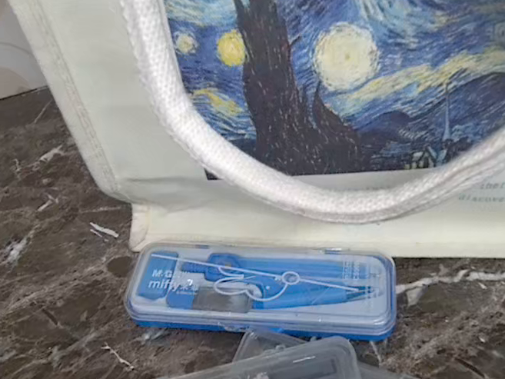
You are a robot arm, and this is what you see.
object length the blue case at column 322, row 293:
6.1 in
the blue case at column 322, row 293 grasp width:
1.8 in
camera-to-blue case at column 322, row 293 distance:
11.6 in
